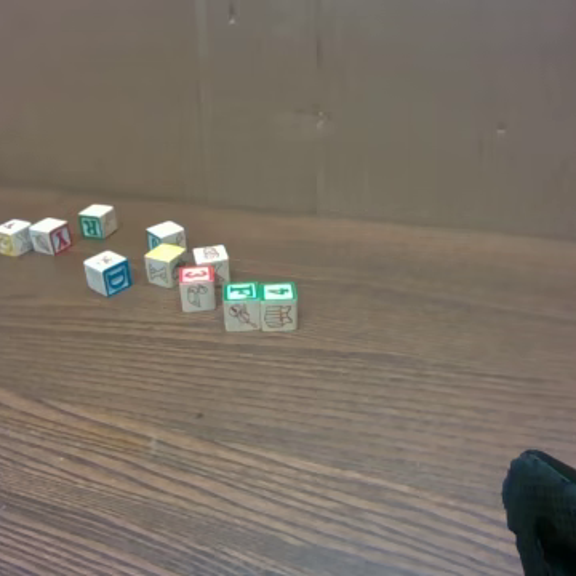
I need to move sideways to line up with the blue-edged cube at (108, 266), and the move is 14.6 cm left.
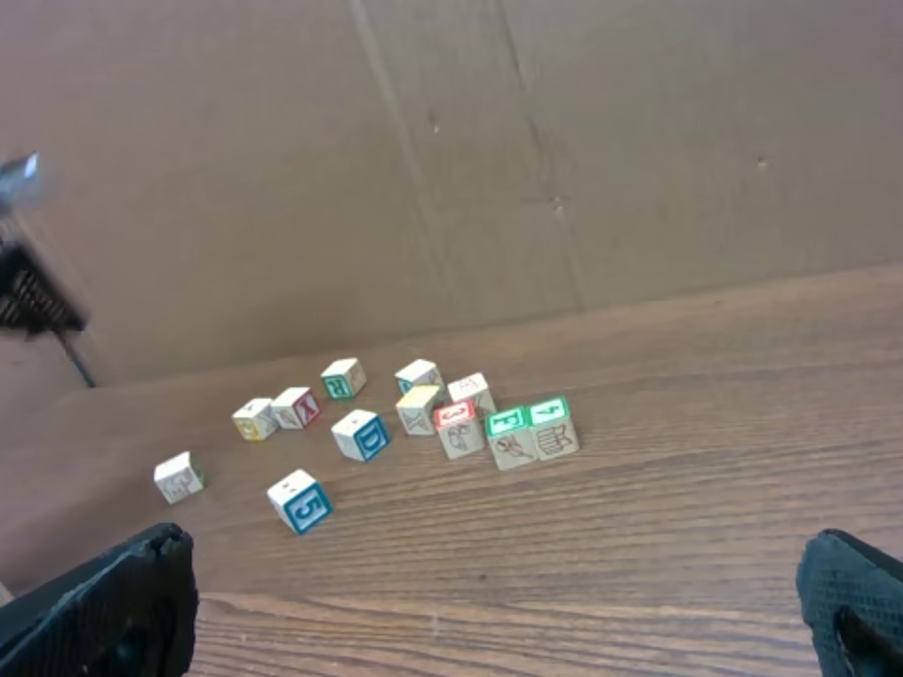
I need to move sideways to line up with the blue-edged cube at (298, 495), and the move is 15.7 cm left.
